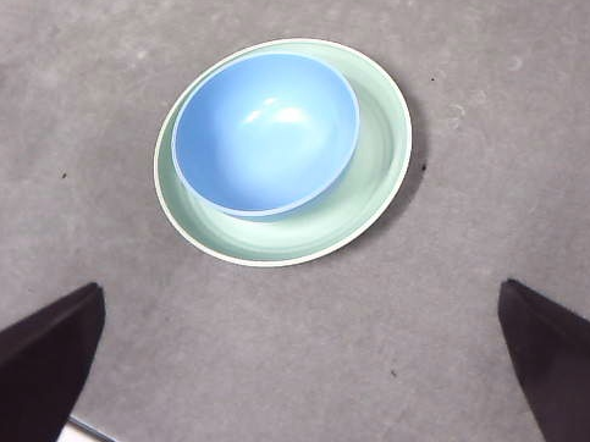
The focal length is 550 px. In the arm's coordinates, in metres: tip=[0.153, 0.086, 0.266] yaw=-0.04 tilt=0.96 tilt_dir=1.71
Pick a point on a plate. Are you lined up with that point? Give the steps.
Plate: pixel (370, 187)
Going straight down, the gripper lands at: (402, 438)
Error right in the picture ≈ -0.007 m
Error up in the picture ≈ 0.170 m
Picture right, in the arm's axes = (cos(yaw), sin(yaw)) = (cos(-0.04), sin(-0.04)) = (0.999, -0.040)
Picture up, in the arm's axes = (-sin(yaw), cos(yaw)) = (0.040, 0.999)
Move = error right * picture right + error up * picture up = -0.007 * (0.999, -0.040) + 0.170 * (0.040, 0.999) = (0.000, 0.170) m
Goal = tip + move = (0.153, 0.086) + (0.000, 0.170) = (0.153, 0.256) m
Distance to move = sqrt(0.000^2 + 0.170^2) = 0.170 m
Lined up (within 0.02 m)? 0.170 >= 0.02, so no
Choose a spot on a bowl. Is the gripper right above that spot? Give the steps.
Bowl: pixel (264, 132)
Going straight down, the gripper lands at: (402, 438)
Error right in the picture ≈ -0.090 m
Error up in the picture ≈ 0.228 m
Picture right, in the arm's axes = (cos(yaw), sin(yaw)) = (cos(-0.04), sin(-0.04)) = (0.999, -0.040)
Picture up, in the arm's axes = (-sin(yaw), cos(yaw)) = (0.040, 0.999)
Move = error right * picture right + error up * picture up = -0.090 * (0.999, -0.040) + 0.228 * (0.040, 0.999) = (-0.081, 0.231) m
Goal = tip + move = (0.153, 0.086) + (-0.081, 0.231) = (0.072, 0.317) m
Distance to move = sqrt((-0.081)^2 + 0.231^2) = 0.245 m
Lined up (within 0.02 m)? 0.245 >= 0.02, so no
